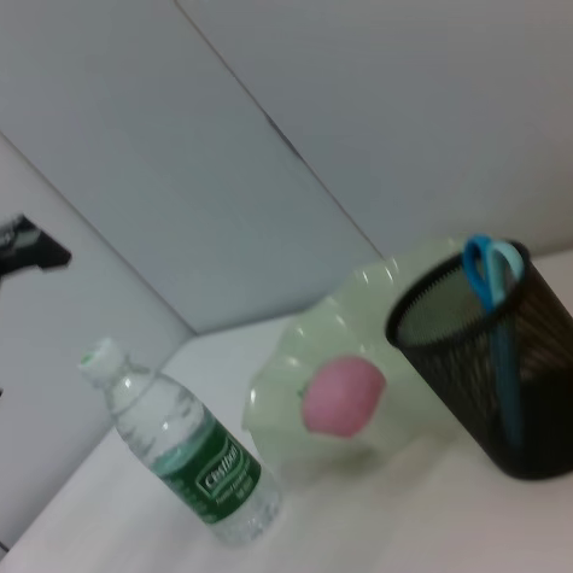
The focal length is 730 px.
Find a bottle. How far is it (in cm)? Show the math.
Position in the image: (193, 463)
Edges: (91, 352), (265, 526)
Apparent size = sqrt((265 - 91)^2 + (526 - 352)^2) = 246 px
Real size ≈ 17.5 cm
Depth = focal length * real size / apparent size = 730 * 17.5 / 246 = 51.9 cm
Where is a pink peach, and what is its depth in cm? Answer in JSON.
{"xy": [343, 396], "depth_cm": 49.2}
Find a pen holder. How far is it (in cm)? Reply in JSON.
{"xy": [506, 375], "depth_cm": 36.0}
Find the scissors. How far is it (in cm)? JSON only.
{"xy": [492, 272], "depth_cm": 37.5}
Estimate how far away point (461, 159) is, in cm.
54.7
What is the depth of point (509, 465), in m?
0.390
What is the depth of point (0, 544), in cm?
89.8
